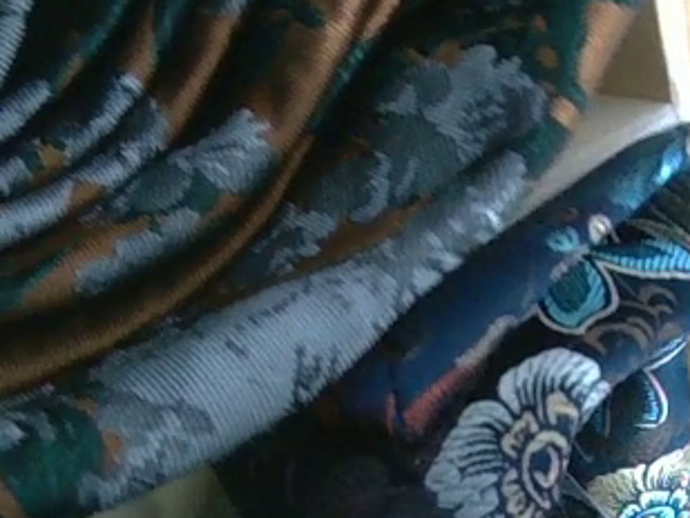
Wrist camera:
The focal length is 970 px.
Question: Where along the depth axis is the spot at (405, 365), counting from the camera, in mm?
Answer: 91

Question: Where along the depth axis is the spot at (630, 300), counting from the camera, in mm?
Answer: 103

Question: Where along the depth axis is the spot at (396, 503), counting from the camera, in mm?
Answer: 92

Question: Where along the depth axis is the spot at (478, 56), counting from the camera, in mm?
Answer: 95

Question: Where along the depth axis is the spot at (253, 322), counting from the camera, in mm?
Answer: 82

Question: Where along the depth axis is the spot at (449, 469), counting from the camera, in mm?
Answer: 92

